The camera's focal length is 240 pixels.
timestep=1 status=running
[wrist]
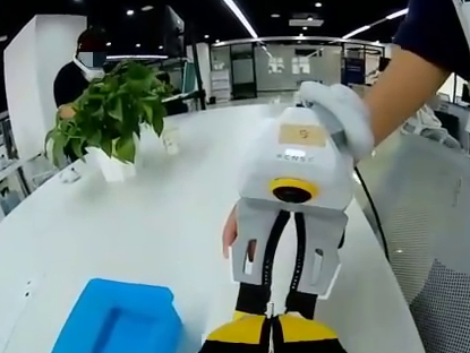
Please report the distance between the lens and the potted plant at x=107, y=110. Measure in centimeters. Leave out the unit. 51.3
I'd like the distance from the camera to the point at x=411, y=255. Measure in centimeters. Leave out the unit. 24.9
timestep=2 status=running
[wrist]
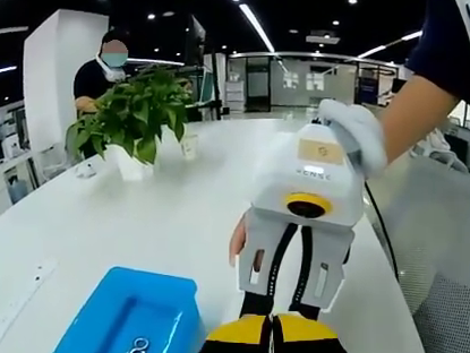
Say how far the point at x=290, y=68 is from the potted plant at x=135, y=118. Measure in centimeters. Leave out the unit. 587.2
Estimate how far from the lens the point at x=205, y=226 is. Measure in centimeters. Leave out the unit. 43.1
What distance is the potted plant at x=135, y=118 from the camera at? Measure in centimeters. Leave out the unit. 57.7
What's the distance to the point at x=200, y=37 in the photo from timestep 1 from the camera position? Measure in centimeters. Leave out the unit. 546.6
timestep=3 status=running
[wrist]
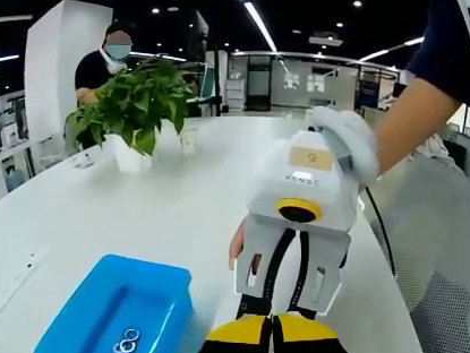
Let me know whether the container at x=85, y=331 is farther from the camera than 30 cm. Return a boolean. False
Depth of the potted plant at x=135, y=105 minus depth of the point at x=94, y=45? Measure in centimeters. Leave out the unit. -195.8
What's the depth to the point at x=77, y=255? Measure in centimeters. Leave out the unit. 32.3
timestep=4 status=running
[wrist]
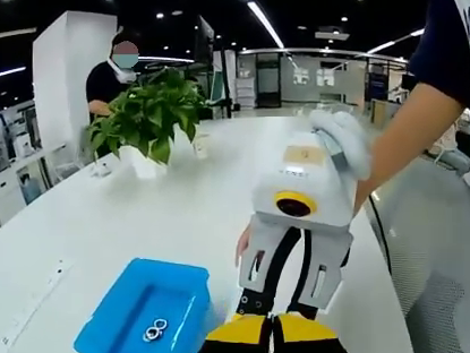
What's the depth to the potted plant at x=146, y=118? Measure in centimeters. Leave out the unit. 61.1
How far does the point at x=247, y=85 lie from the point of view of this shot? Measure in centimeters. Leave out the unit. 590.0
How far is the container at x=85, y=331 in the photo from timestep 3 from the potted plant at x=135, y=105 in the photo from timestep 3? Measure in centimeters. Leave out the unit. 51.3
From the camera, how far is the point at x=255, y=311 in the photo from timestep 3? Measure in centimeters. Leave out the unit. 16.0
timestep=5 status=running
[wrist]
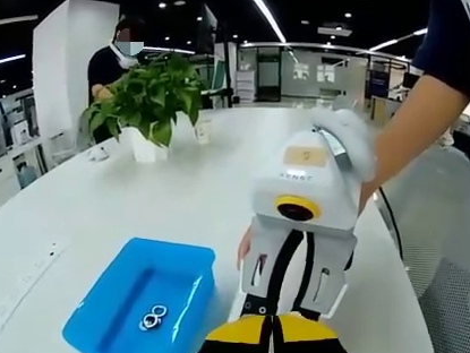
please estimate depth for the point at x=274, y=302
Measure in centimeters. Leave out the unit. 16.6
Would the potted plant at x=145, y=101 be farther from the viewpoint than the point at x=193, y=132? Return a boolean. False
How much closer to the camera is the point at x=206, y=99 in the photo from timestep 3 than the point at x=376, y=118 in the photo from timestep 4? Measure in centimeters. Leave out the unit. 233.0
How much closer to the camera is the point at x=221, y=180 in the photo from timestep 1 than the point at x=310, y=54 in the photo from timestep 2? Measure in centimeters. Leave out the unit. 479.8
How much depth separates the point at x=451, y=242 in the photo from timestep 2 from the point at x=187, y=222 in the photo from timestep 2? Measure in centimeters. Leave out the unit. 23.5
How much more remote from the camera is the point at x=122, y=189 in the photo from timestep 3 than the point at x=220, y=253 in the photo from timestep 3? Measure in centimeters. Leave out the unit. 23.5
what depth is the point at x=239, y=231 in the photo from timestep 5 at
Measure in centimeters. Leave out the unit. 37.7
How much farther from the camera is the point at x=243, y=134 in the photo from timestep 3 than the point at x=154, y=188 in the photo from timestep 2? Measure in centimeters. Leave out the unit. 51.7
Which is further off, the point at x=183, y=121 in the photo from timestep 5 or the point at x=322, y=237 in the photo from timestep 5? point at x=183, y=121 in the photo from timestep 5
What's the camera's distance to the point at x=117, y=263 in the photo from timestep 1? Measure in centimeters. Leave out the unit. 33.5
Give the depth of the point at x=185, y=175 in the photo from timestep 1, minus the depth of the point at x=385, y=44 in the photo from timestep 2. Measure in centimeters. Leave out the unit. -358.0
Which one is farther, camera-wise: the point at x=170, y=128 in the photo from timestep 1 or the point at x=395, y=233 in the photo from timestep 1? point at x=170, y=128 in the photo from timestep 1
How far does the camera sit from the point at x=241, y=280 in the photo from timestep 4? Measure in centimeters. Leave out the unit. 18.0
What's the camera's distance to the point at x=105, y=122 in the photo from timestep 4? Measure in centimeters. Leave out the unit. 61.7
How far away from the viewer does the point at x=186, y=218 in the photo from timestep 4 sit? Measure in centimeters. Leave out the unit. 49.9
